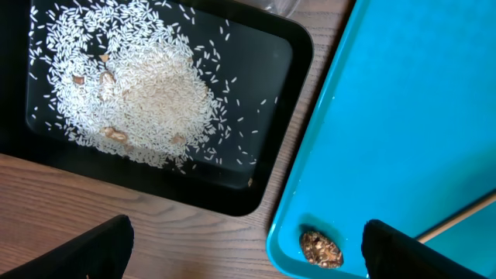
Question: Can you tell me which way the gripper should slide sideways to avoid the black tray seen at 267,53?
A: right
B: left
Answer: B: left

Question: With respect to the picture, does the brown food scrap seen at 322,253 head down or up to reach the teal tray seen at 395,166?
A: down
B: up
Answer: B: up

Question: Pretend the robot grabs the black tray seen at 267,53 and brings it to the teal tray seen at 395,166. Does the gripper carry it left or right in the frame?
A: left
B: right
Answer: B: right

